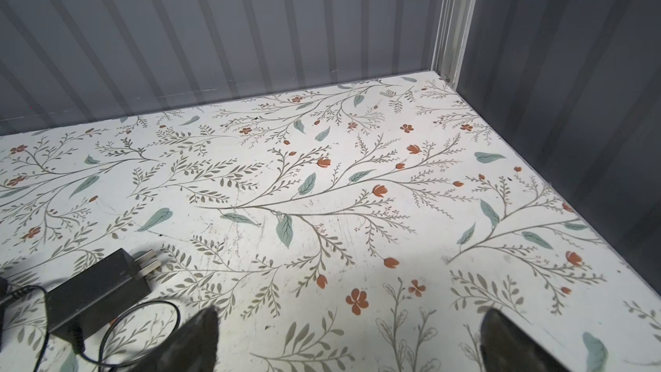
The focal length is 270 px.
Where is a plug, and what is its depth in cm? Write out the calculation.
Location: (86, 302)
Edges: (83, 271), (120, 313)
Apparent span = sqrt((120 - 83)^2 + (313 - 271)^2) = 56 px
True span ≈ 4.0 cm
Distance from the camera = focal length * true span / apparent span = 270 * 4.0 / 56 = 19.3 cm
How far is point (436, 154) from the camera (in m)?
0.304
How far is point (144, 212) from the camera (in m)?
0.267
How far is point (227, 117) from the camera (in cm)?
38.2
